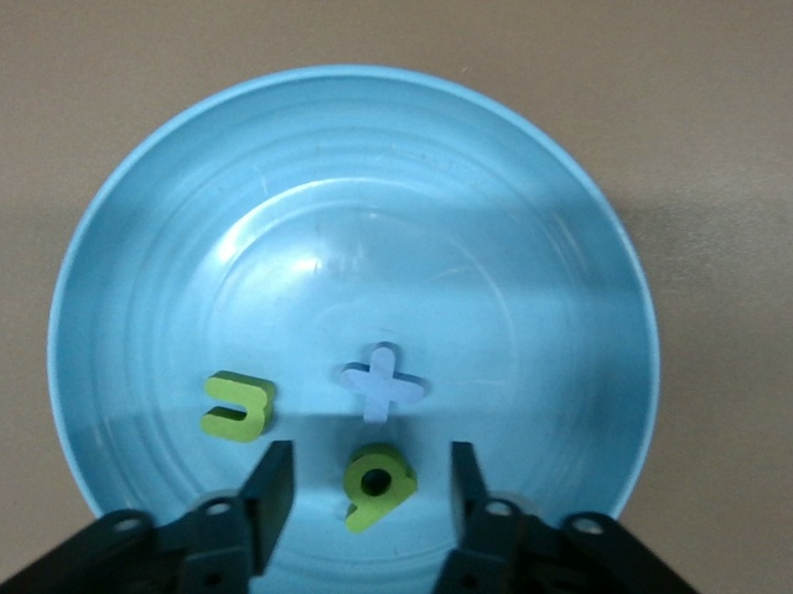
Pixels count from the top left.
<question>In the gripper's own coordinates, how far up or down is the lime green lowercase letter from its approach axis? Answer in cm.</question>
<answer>0.9 centimetres down</answer>
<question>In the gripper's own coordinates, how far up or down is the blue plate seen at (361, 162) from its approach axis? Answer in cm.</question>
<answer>10.9 centimetres up</answer>
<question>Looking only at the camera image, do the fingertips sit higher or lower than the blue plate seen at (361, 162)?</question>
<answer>lower</answer>
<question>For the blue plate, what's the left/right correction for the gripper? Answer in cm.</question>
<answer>0.3 centimetres left</answer>
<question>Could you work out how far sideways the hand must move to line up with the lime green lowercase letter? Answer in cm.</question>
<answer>0.2 centimetres right</answer>
